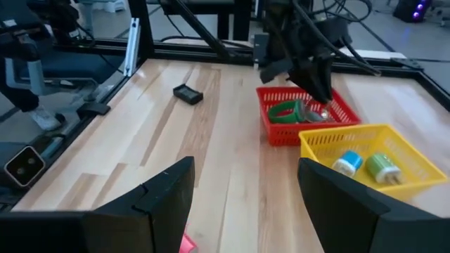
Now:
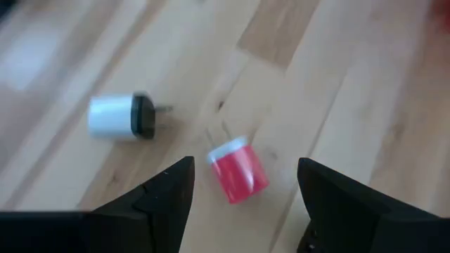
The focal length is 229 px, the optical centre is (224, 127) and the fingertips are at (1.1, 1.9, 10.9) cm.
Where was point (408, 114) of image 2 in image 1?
[267, 190]
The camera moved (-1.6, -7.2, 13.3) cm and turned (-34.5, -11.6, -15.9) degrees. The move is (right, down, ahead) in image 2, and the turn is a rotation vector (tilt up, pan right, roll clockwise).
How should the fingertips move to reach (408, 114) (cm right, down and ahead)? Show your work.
In image 1: (267, 190)
Lens distortion: small
With the camera's turn undone = (267, 190) rotated by (34.5, 11.6, 15.9) degrees = (318, 66)
Disparity in x = 318 − 408 = -90 px
Pixels from centre = 318 − 224 = 94 px
Depth = (focal length × move right − pixels from centre × move ahead) / disparity = (229 × (-1.6) − 94 × 13.3) / (-90) = (-366.4 − 1250.2) / (-90) = -1616.6 / (-90) = 18.0 cm
Right of the camera ≈ 14.7 cm
Down from the camera ≈ -1.1 cm
Offset = (right, down, depth) − fingertips = (14.7, -1.1, 18.0) − (1.1, 1.9, 10.9) = (13.6, -3.0, 7.1) cm
Between the fingers? no
